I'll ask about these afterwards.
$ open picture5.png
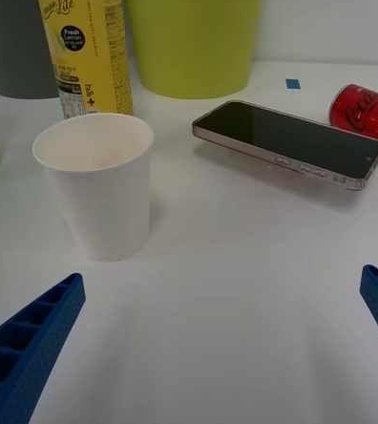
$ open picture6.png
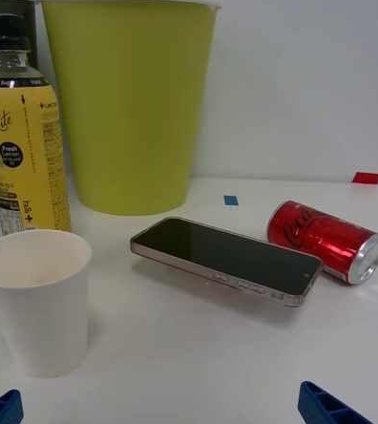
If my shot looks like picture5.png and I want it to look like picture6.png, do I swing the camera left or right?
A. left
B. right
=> B
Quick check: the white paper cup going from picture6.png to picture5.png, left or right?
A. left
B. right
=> B
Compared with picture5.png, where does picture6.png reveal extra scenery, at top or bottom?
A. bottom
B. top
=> B
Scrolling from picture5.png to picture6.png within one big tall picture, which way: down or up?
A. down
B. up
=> B
